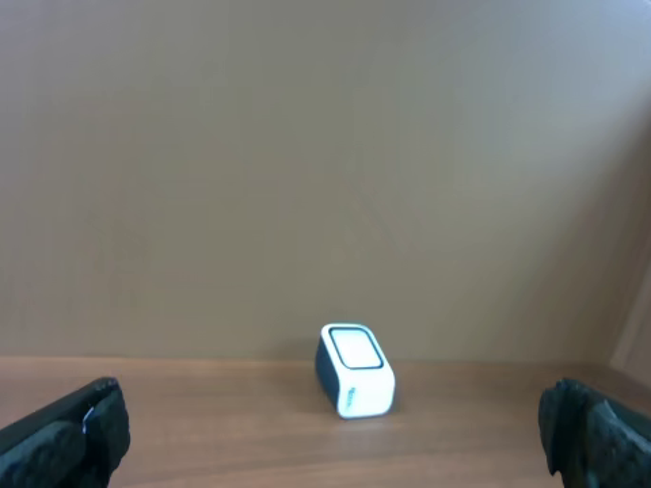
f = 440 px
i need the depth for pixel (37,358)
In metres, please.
Depth: 0.585 m.

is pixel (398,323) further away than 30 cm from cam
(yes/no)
yes

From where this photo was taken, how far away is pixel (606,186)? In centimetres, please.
That's 81.0 cm.

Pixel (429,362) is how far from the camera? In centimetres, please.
Its depth is about 79.8 cm.

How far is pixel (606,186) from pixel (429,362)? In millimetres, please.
They're about 474 mm apart.

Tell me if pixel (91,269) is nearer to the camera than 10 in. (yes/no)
no

